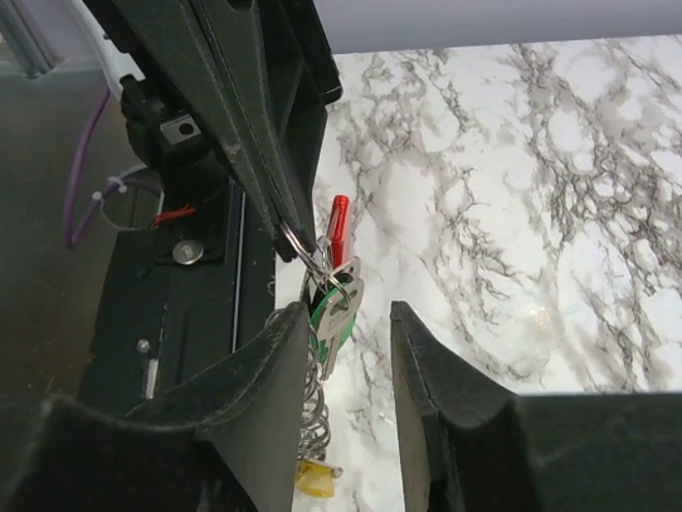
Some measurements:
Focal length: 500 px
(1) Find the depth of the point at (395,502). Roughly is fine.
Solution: About 36cm.
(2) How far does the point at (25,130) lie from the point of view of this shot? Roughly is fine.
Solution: Looks like 63cm.
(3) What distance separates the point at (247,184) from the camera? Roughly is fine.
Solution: I'd say 16cm.
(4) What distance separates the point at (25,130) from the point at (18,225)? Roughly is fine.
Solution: 16cm or so.
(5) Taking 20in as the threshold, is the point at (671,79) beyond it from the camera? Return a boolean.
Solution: True
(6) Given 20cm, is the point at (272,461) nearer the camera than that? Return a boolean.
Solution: True
